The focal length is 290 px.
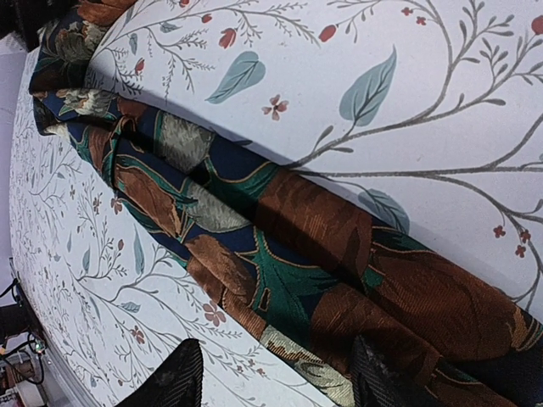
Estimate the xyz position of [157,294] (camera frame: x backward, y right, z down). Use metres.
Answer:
(-0.160, -0.070, 0.057)

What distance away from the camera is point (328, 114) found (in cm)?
10.3

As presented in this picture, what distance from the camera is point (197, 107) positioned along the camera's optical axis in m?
0.137

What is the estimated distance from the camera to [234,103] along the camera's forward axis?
0.409 ft

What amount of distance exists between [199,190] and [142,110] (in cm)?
6.9

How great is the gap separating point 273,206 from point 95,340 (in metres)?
0.250

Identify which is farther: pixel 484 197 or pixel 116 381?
pixel 116 381

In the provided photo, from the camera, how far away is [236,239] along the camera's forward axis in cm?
11.2

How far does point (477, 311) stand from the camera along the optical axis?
0.242ft

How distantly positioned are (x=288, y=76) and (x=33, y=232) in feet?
1.432

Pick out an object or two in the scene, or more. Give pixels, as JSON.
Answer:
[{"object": "tie", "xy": [280, 246]}]

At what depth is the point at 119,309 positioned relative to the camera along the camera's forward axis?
0.189 meters

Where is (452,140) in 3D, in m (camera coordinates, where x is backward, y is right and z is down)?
(-0.081, 0.059, -0.020)

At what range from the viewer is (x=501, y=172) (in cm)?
7.3

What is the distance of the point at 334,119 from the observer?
0.334ft

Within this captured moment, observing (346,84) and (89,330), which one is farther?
(89,330)

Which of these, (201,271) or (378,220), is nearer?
(378,220)

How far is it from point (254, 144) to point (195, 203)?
1.40 inches
